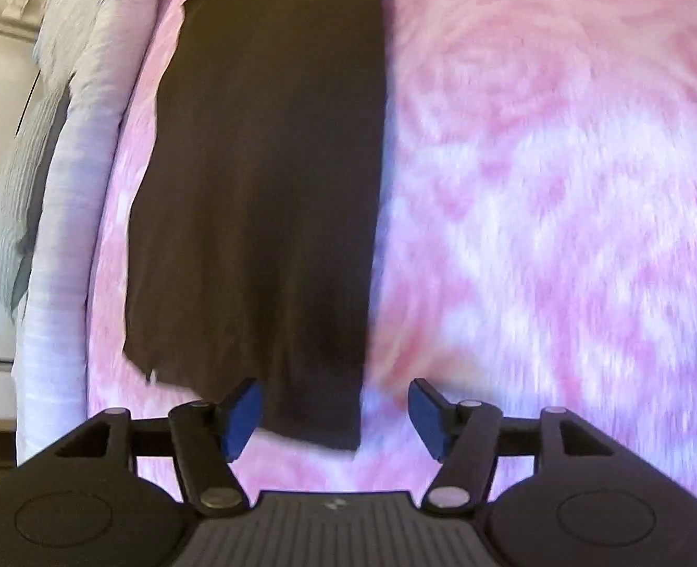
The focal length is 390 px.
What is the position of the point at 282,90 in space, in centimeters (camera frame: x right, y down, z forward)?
(-4.7, -14.1, 25.4)

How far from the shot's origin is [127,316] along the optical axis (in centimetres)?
37.9

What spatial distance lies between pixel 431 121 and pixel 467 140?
2.4cm

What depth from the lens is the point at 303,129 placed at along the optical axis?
0.764 feet

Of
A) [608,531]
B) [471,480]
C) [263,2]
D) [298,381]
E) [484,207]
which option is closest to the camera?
[608,531]

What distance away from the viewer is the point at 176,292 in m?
0.307

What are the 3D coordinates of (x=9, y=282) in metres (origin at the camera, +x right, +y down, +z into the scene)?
(-0.683, -0.007, 0.556)

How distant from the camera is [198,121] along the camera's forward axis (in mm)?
327

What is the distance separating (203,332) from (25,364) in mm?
495

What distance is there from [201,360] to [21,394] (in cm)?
53.7

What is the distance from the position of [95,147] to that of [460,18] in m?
0.601

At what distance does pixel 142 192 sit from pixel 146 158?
0.065 metres

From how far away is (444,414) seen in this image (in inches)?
3.95

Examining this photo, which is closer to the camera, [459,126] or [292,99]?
[459,126]

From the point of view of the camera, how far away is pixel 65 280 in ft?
1.639

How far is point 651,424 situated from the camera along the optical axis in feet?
0.389

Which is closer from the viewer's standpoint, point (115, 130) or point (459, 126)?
point (459, 126)

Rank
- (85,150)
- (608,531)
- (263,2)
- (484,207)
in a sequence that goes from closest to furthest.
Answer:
(608,531), (484,207), (263,2), (85,150)

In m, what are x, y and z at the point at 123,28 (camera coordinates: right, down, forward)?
(-0.431, -0.501, 0.534)

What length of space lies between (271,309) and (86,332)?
1.649ft

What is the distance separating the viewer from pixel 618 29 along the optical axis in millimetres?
137

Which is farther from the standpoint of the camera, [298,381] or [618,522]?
[298,381]

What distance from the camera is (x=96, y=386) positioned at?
1.641ft
